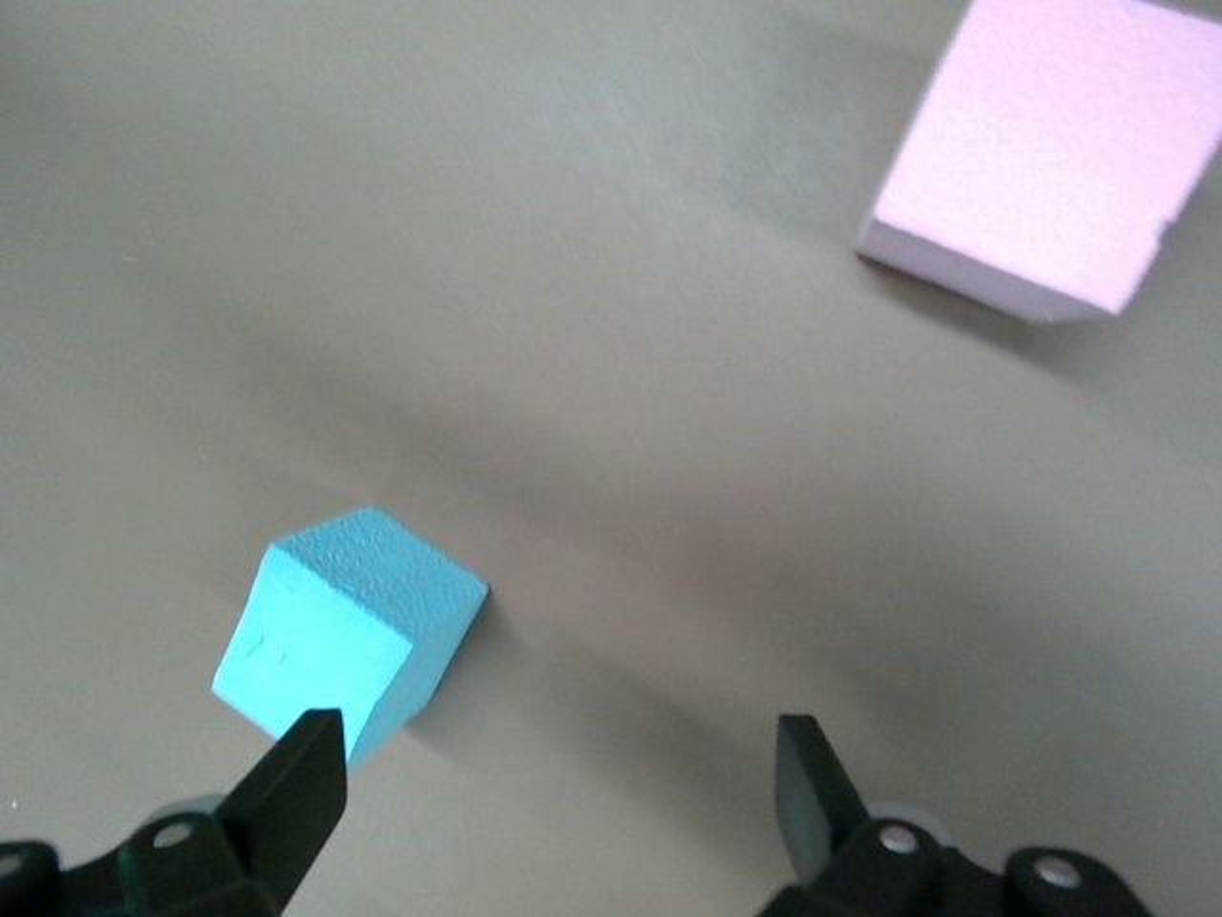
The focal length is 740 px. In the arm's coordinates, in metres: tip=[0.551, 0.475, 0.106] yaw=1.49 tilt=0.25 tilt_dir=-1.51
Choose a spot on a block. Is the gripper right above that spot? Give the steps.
Block: at (1062, 138)
Where the gripper would land: (658, 578)
Offset right in the picture: about 0.110 m
Offset up in the picture: about 0.133 m
Picture right, in the arm's axes = (cos(yaw), sin(yaw)) = (cos(1.49), sin(1.49)) = (0.081, 0.997)
Picture up, in the arm's axes = (-sin(yaw), cos(yaw)) = (-0.997, 0.081)
Move = offset right * picture right + offset up * picture up = 0.110 * (0.081, 0.997) + 0.133 * (-0.997, 0.081) = (-0.124, 0.120) m
Goal = tip + move = (0.551, 0.475) + (-0.124, 0.120) = (0.427, 0.595) m
Distance to move = sqrt((-0.124)^2 + 0.120^2) = 0.173 m
Lined up (within 0.02 m)? 0.173 >= 0.02, so no
